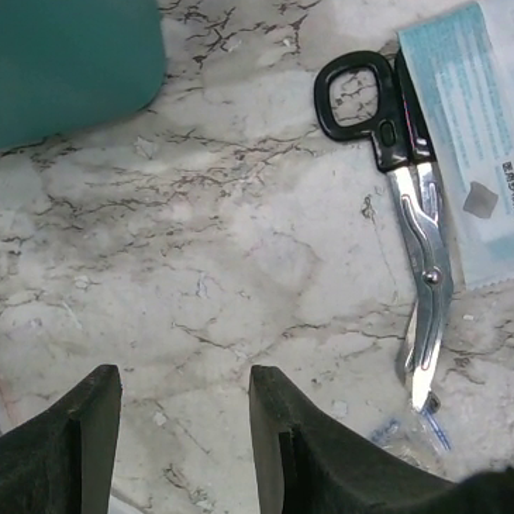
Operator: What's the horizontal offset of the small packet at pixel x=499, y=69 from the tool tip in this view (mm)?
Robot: Right by 111 millimetres.
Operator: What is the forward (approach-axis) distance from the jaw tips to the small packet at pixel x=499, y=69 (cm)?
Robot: About 10.6 centimetres.
